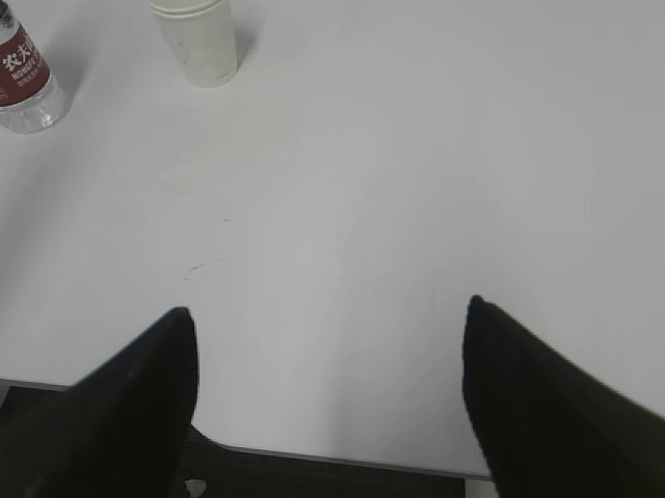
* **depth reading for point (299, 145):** 45cm
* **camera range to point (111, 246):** 40cm
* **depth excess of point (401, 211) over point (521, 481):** 32cm
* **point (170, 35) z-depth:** 45cm
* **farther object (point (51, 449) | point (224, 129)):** point (224, 129)
